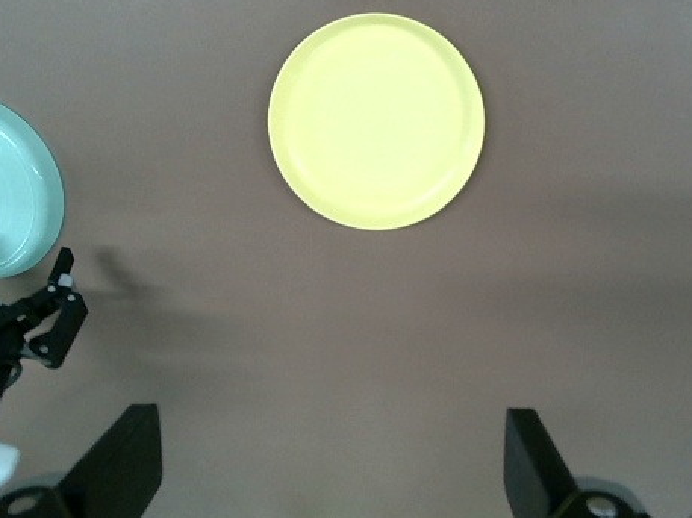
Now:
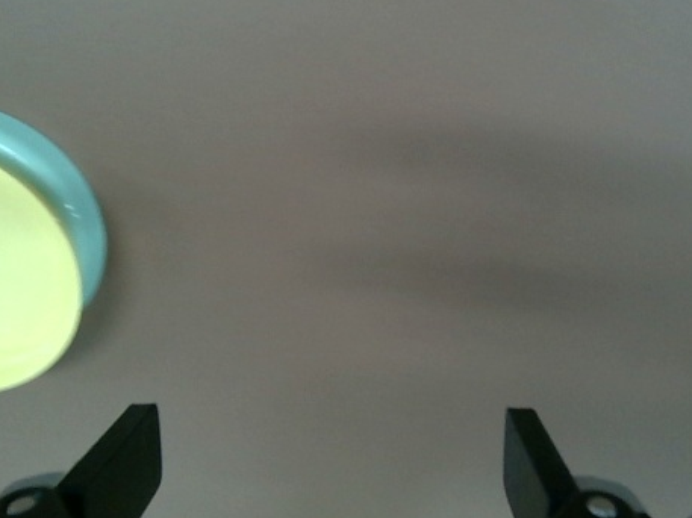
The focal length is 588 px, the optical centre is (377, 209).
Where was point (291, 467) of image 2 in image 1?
[229, 371]
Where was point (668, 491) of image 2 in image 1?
[569, 379]
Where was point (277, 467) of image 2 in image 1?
[218, 371]
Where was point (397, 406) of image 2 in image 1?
[307, 310]
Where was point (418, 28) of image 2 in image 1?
out of view
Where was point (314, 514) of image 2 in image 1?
[255, 414]
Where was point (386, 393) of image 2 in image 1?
[296, 298]
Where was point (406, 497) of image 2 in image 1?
[331, 395]
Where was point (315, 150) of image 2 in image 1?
[204, 95]
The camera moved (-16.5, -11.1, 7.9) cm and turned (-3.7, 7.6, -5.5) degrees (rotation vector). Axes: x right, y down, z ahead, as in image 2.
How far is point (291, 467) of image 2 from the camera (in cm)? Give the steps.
In image 1: (229, 371)
Lens distortion: small
With the camera's turn undone = (229, 371) rotated by (3.7, -7.6, 5.5) degrees = (132, 318)
Parallax in x = 132 - 291 = -159 px
Pixels from centre = 132 - 377 = -245 px
Depth = (focal length * move right - pixels from centre * move ahead) / parallax = (588 * (-16.5) - (-245) * 7.9) / (-159) = (-9702 - (-1935.5)) / (-159) = -7766.5 / (-159) = 48.8 cm
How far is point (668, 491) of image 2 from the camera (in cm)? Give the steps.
In image 1: (569, 379)
Lens distortion: small
With the camera's turn undone = (569, 379) rotated by (3.7, -7.6, 5.5) degrees = (469, 347)
Parallax in x = 469 - 668 = -199 px
Pixels from centre = 469 - 377 = 92 px
Depth = (focal length * move right - pixels from centre * move ahead) / parallax = (588 * (-16.5) - 92 * 7.9) / (-199) = (-9702 - 726.8) / (-199) = -10428.8 / (-199) = 52.4 cm
